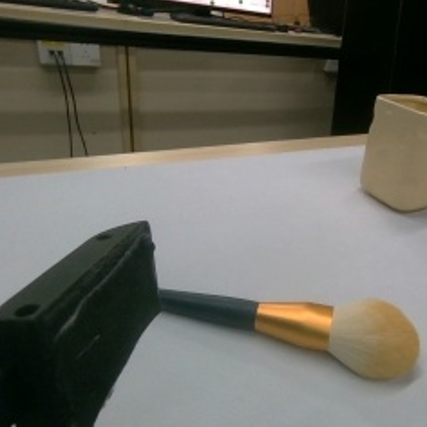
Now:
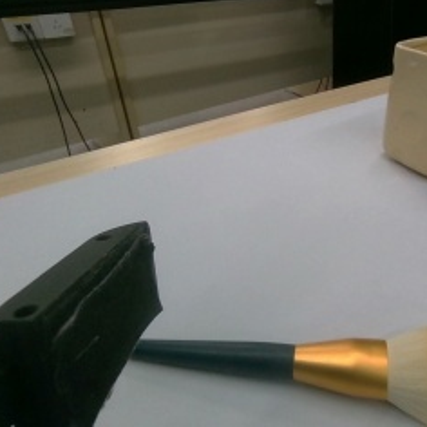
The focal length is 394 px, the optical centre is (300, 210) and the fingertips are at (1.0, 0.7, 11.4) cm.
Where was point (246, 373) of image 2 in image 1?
[217, 320]
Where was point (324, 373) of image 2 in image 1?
[280, 325]
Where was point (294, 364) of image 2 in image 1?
[256, 315]
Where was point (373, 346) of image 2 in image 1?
[322, 309]
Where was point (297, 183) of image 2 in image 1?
[282, 199]
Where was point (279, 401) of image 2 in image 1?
[242, 346]
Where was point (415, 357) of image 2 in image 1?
[353, 314]
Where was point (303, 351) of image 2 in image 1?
[265, 307]
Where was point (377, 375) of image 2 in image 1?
[321, 329]
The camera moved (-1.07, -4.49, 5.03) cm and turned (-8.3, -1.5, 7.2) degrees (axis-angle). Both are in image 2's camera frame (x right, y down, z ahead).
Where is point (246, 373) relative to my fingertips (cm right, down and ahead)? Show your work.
Same point in image 1: (217, 320)
Lens distortion: small
Corrected for the turn = (217, 320) rotated by (8.3, 1.5, -7.2) degrees = (240, 269)
Disparity in y = 269 - 373 = -104 px
Pixels from centre = 269 - 210 = 59 px
Depth = (focal length * move down - pixels from centre * move ahead) / disparity = (394 * (-4.49) - 59 * 5.03) / (-104) = (-1769.06 - 296.77) / (-104) = -2065.83 / (-104) = 19.9 cm
Right of the camera = (x - centre x) * depth / focal length = (246 - 300) * 19.9 / 394 = -2.7 cm
Down from the camera = (y - centre y) * depth / focal length = (373 - 210) * 19.9 / 394 = 8.2 cm
Offset = (right, down, depth) - fingertips = (-2.7, 8.2, 19.9) - (1.0, 0.7, 11.4) = (-3.7, 7.5, 8.5) cm
Between the fingers? no
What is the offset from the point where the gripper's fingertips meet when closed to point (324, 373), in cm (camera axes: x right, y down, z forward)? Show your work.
Same point in image 1: (280, 325)
Lens distortion: small
Corrected for the turn = (280, 325) rotated by (8.3, 1.5, -7.2) degrees = (301, 266)
Disparity in y = 266 - 373 = -107 px
Pixels from centre = 266 - 210 = 56 px
Depth = (focal length * move down - pixels from centre * move ahead) / disparity = (394 * (-4.49) - 56 * 5.03) / (-107) = (-1769.06 - 281.68) / (-107) = -2050.74 / (-107) = 19.2 cm
Right of the camera = (x - centre x) * depth / focal length = (324 - 300) * 19.2 / 394 = 1.2 cm
Down from the camera = (y - centre y) * depth / focal length = (373 - 210) * 19.2 / 394 = 7.9 cm
Offset = (right, down, depth) - fingertips = (1.2, 7.9, 19.2) - (1.0, 0.7, 11.4) = (0.2, 7.2, 7.8) cm
Between the fingers? no
